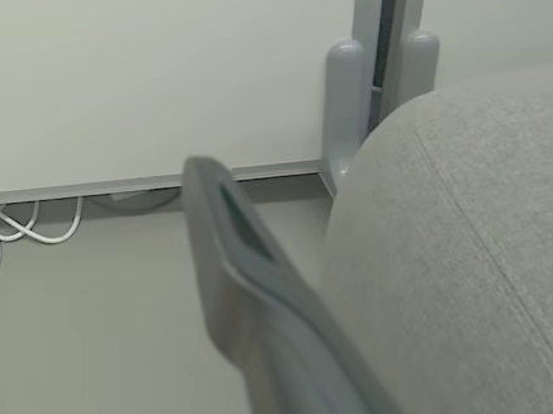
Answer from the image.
Prompt: How far does the surface at (174, 269) lie from the point of view of this shot? I need it in cm. Roughly is fine.
Response: 79

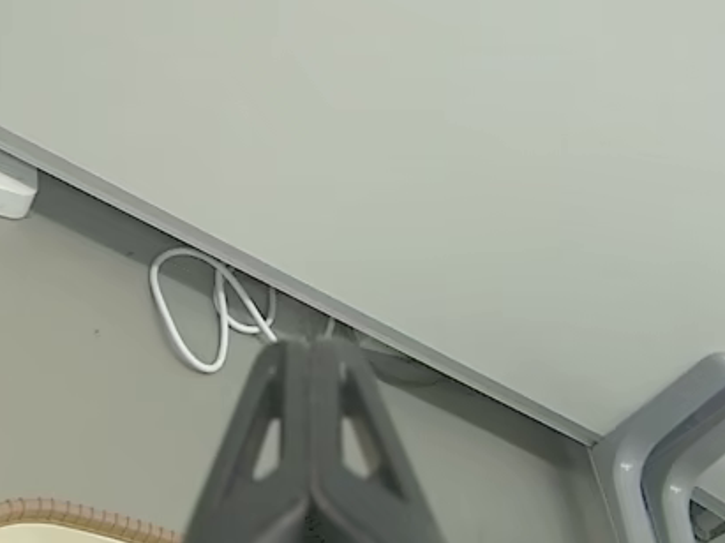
Prompt: How far does the surface at (644, 62) lie from the point of view of this shot? I need it in cm. Roughly is fine.
Response: 69

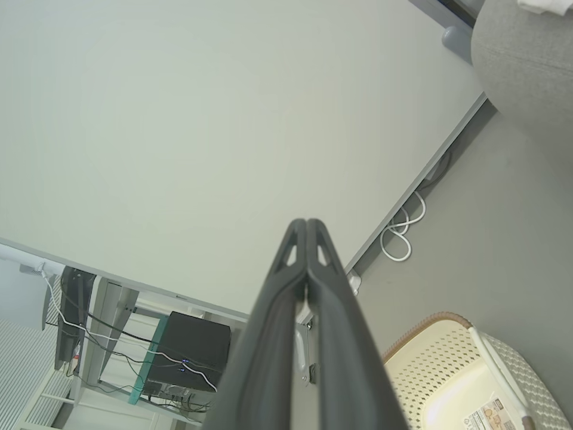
Prompt: How far does the surface at (118, 202) lie from the point of view of this shot? I need it in cm. Roughly is fine.
Response: 77

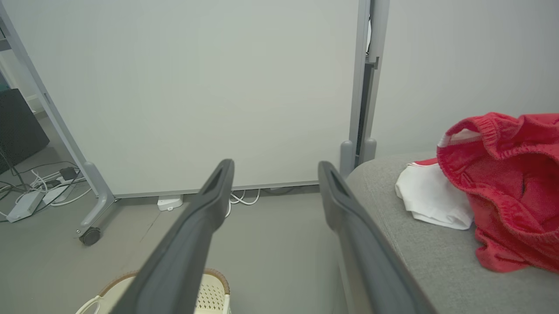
Prompt: How far does the surface at (412, 144) lie from the point of view of this shot? I need it in cm. Roughly is fine.
Response: 73

